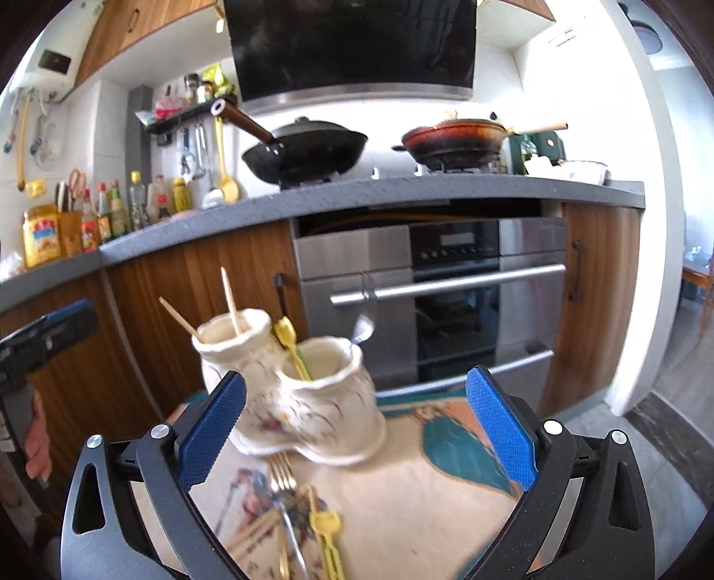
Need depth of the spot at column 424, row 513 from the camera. 17.7 cm
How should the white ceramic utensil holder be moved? Grip it gently and keep it upright
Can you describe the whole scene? This is a kitchen with wooden cabinets, a grey countertop and a stainless steel appliance under the stove. Cookware sits on the stove, and bottles and jars stand along the left side of the counter. In front, a table with a patterned cover holds a white ceramic holder and some loose utensils, with a gripper's blue pads at the bottom of the view.
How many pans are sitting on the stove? Two
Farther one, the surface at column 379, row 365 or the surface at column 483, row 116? the surface at column 483, row 116
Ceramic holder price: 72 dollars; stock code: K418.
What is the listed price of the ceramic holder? 72 dollars
